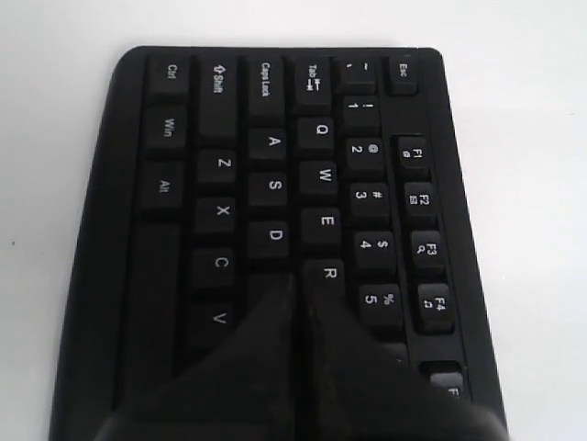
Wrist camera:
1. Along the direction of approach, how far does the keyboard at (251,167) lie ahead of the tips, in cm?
6.6 centimetres
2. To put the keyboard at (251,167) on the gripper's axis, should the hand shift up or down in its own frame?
Up
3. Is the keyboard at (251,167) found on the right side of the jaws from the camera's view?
No
